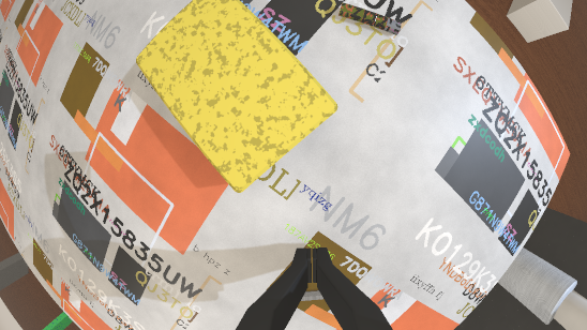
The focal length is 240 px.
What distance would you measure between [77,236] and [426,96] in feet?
1.174

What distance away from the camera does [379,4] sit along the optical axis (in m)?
0.146

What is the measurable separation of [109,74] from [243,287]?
0.710 feet

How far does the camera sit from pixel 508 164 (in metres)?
0.156

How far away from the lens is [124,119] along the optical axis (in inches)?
6.54

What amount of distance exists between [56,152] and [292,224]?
0.860ft

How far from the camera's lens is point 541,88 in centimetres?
72.0

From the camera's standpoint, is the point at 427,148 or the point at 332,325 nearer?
the point at 427,148

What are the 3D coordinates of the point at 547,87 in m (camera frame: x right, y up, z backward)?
(1.307, 0.414, -0.715)

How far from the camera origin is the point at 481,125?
0.154 meters

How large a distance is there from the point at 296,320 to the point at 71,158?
26.7 centimetres

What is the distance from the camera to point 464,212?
16.3 cm

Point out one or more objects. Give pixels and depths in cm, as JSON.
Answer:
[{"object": "sponge", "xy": [234, 86], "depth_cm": 12.1}, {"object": "battery", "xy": [370, 18], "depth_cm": 14.0}]

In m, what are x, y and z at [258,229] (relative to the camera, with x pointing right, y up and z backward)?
(-0.026, -0.047, -0.172)

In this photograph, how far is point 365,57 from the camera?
0.153 meters

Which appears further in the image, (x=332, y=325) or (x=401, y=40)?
(x=332, y=325)

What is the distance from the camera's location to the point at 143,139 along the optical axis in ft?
0.549
